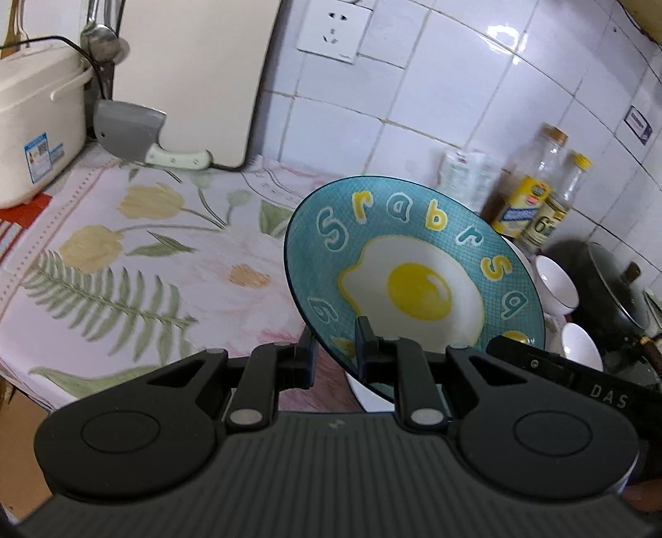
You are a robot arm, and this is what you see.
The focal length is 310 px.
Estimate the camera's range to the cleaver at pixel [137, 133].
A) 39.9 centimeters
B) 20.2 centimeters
A)
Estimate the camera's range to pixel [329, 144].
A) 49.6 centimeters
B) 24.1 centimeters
A)
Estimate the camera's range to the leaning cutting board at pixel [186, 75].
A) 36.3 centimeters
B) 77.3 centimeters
A)
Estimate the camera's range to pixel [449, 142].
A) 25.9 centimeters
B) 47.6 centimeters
B)
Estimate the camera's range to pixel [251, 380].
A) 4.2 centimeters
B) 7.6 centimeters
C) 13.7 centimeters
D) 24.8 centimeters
B)
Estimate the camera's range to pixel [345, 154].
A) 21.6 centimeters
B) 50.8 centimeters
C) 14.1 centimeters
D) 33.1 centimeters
B)
